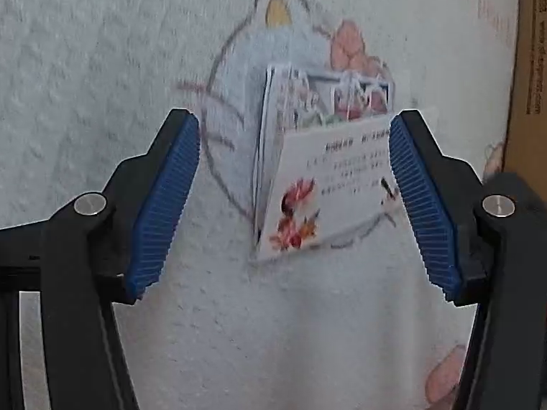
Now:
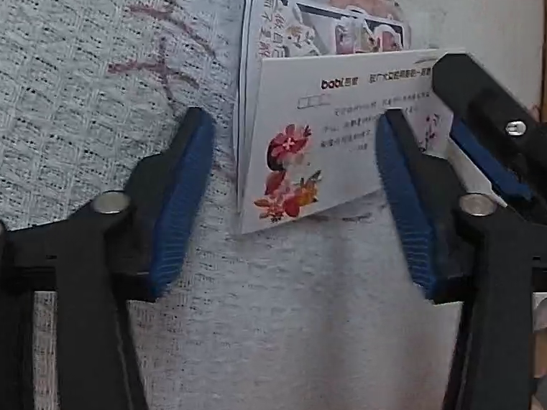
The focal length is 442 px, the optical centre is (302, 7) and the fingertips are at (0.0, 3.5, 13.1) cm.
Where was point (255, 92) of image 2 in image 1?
[272, 150]
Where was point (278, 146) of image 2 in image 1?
[290, 196]
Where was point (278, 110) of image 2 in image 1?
[294, 168]
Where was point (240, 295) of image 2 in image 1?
[250, 309]
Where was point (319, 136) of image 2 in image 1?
[321, 186]
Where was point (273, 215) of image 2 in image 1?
[281, 247]
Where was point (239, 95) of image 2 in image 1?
[259, 151]
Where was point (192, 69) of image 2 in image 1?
[226, 133]
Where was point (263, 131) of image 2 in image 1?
[279, 185]
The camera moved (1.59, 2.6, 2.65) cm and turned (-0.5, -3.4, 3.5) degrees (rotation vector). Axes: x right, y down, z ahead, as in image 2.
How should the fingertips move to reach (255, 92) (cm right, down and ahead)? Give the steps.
Match in image 1: (272, 150)
Lens distortion: too large to triangulate
Estimated depth: about 12.0 cm
Right of the camera = (x - centre x) * depth / focal length = (255 - 302) * 12.0 / 442 = -1.3 cm
Down from the camera = (y - centre y) * depth / focal length = (92 - 7) * 12.0 / 442 = 2.3 cm
From the fingertips = (right, down, depth) - fingertips = (-1.3, 2.3, 12.0) - (0.0, 3.5, 13.1) = (-1.3, -1.2, -1.1) cm
Between the fingers? maybe
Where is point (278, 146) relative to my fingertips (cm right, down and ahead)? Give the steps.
Match in image 1: (290, 196)
Lens distortion: noticeable, but triangulation still works here
Corrected for the turn = (290, 196) rotated by (0.5, 3.4, -3.5) degrees = (328, 191)
Parallax in x = 328 - 278 = 50 px
Pixels from centre = 328 - 302 = 26 px
Depth = (focal length * move right - pixels from centre * move ahead) / parallax = (442 * 1.59 - 26 * 2.65) / 50 = (702.78 - 68.9) / 50 = 633.88 / 50 = 12.7 cm
Right of the camera: about -0.7 cm
Down from the camera: about 4.2 cm
From the fingertips = (right, down, depth) - fingertips = (-0.7, 4.2, 12.7) - (0.0, 3.5, 13.1) = (-0.7, 0.7, -0.4) cm
Between the fingers? yes
